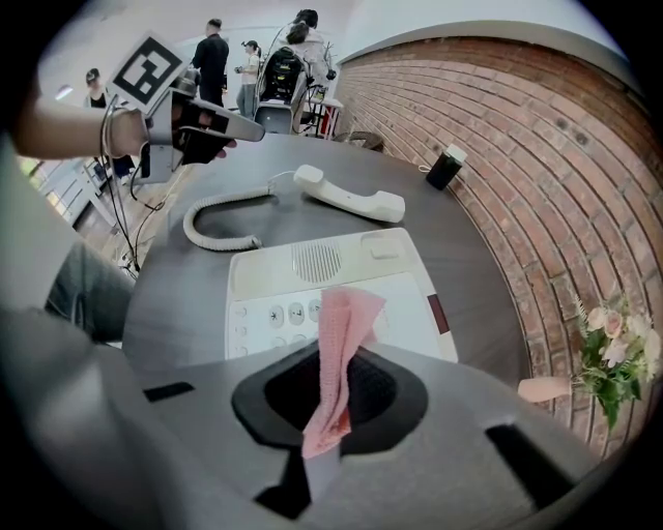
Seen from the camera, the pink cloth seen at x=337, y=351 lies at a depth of 8.4 cm.
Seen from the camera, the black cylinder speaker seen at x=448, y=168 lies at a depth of 39.9 cm.
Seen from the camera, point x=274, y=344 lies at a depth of 11.9 cm.
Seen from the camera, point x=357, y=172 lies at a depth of 37.2 cm.
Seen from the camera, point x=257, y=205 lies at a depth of 23.7 cm.
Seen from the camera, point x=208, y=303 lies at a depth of 14.6 cm.
